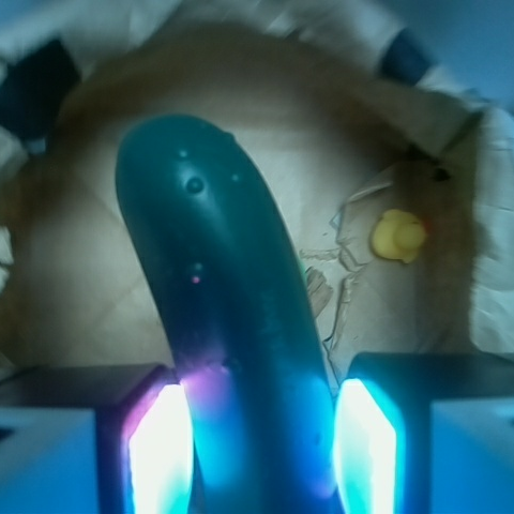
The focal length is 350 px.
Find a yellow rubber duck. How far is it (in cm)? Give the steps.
Position in the image: (398, 236)
Endpoints: (388, 258), (410, 213)
Apparent size = √((410 − 388)² + (258 − 213)²) = 50 px
Actual size ≈ 3.2 cm
Depth = focal length × actual size ÷ apparent size = 350 × 3.2 ÷ 50 = 22.4 cm
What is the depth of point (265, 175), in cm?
22.2
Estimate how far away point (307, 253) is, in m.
0.226
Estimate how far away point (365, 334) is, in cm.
22.9
